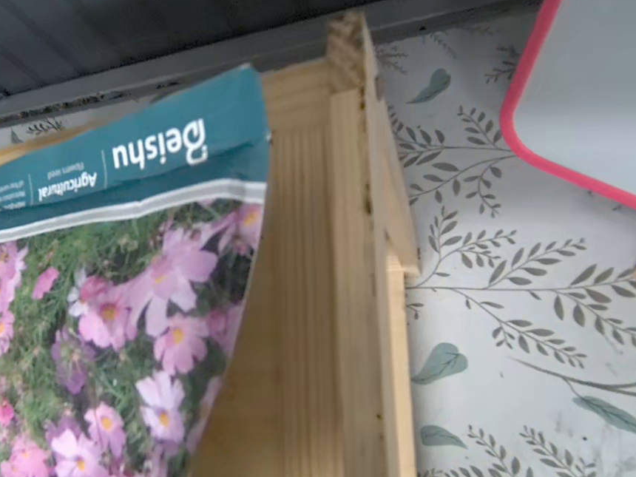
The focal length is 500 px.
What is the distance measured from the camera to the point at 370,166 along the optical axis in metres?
0.123

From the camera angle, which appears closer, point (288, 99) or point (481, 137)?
point (288, 99)

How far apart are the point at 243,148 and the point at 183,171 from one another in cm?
1.5

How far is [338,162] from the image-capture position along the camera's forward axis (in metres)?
0.124

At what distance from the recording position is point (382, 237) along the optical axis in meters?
0.123

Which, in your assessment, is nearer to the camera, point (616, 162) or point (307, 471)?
point (307, 471)

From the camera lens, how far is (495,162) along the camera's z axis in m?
0.351

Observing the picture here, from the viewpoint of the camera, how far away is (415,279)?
344 mm

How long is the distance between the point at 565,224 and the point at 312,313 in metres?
0.249

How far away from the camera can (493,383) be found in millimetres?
322

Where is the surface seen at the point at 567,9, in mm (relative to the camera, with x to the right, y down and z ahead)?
(90, -81, 236)

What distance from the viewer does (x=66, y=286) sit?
0.369 feet

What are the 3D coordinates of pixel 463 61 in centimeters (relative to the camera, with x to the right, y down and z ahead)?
(8.6, -10.5, 37.3)

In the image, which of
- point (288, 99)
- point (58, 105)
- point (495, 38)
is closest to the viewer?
point (288, 99)

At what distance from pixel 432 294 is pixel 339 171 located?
230 millimetres

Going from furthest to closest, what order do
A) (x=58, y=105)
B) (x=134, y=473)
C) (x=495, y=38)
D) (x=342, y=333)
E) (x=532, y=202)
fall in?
1. (x=58, y=105)
2. (x=495, y=38)
3. (x=532, y=202)
4. (x=342, y=333)
5. (x=134, y=473)

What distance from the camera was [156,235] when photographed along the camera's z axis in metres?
0.104

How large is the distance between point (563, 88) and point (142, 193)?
0.209 m

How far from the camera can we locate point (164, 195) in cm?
10.8

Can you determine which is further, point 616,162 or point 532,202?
point 532,202

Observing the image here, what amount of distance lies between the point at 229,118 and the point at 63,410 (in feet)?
0.237

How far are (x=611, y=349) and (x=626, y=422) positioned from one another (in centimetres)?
3.5

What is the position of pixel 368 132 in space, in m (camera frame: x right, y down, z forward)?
(0.010, -0.022, 0.124)
